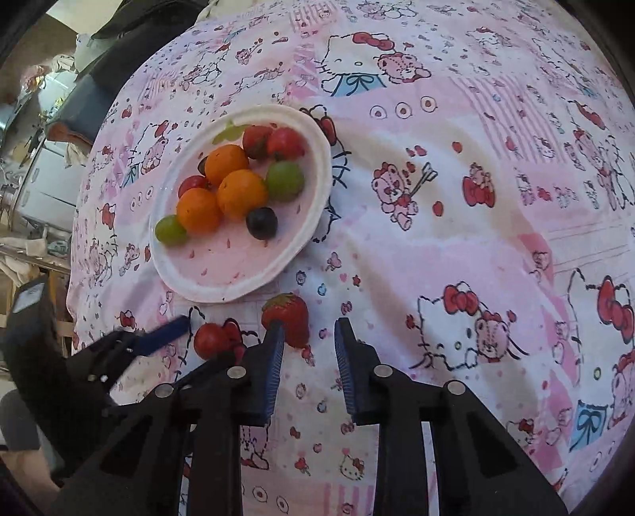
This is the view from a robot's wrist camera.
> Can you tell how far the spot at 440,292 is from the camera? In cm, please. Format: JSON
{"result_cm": 12.8}
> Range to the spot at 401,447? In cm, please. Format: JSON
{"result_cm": 4.6}
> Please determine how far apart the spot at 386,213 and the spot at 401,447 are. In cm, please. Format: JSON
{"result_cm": 14.8}
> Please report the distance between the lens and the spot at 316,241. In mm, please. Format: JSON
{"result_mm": 174}
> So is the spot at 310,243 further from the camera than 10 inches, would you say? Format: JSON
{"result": false}
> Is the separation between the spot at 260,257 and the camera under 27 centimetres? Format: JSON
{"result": true}
